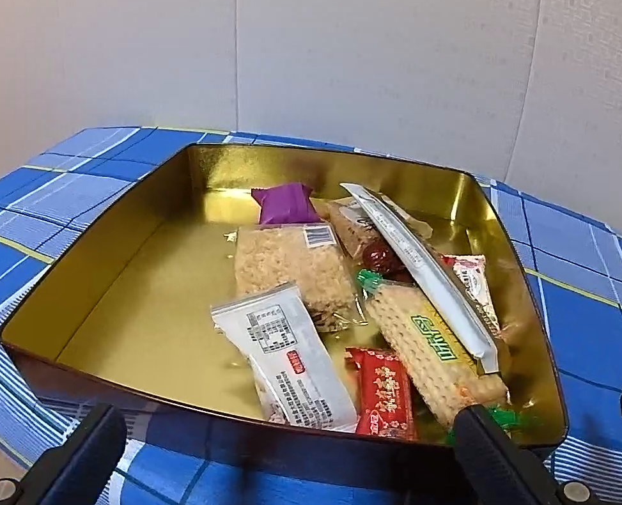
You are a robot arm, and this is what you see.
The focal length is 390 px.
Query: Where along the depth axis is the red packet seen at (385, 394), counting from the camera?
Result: About 7.0 in
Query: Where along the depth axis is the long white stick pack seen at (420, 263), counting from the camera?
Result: About 9.0 in
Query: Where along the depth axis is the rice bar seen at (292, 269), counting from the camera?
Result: About 9.9 in
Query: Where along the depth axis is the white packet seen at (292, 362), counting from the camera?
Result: About 7.4 in
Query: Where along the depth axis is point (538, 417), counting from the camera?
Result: About 6.1 in
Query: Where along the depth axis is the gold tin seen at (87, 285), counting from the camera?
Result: About 9.3 in
